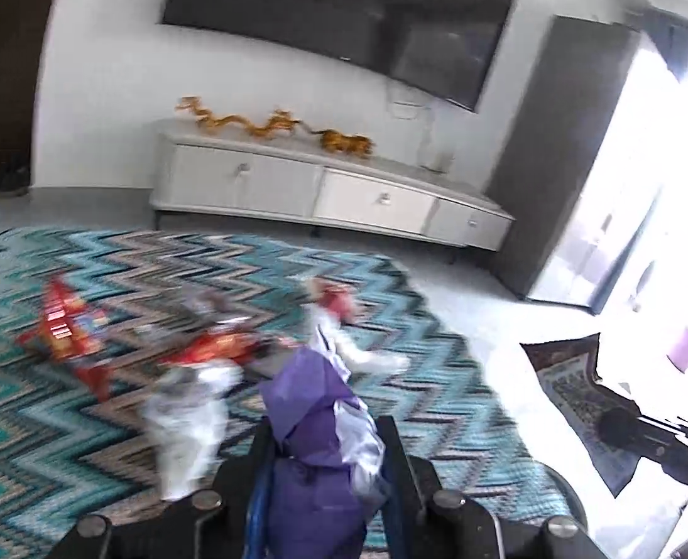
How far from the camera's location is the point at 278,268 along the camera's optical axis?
45.1cm

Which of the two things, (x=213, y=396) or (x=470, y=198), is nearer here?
(x=213, y=396)

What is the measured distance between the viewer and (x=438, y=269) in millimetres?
1949

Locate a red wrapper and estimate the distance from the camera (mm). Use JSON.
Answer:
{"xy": [213, 348], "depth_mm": 272}

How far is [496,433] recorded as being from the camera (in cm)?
31.8

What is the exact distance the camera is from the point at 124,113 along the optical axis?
4.220 ft

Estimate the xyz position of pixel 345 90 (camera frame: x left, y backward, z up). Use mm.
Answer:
(-13, -1616, 869)

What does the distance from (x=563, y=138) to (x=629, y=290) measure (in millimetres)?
1525

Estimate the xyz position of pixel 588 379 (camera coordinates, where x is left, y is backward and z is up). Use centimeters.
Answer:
(-11.9, -15.5, -4.5)

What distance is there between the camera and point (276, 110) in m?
1.514

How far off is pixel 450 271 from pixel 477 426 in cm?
173.4

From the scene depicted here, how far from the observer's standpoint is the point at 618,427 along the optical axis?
0.483ft

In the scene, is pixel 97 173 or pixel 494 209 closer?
pixel 97 173

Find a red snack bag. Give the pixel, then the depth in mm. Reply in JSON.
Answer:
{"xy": [65, 326], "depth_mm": 212}

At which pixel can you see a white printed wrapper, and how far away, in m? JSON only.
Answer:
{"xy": [185, 424], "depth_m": 0.196}

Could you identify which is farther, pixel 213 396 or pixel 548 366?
pixel 213 396

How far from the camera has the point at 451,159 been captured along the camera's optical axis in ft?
6.717

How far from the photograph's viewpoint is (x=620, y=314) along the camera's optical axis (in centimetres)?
269.3

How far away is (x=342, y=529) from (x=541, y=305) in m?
2.318

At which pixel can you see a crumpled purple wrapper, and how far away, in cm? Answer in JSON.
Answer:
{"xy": [316, 468], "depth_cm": 8.7}

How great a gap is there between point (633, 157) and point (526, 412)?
65.61 inches

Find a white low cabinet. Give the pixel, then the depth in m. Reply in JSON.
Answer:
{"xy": [320, 198], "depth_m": 1.561}
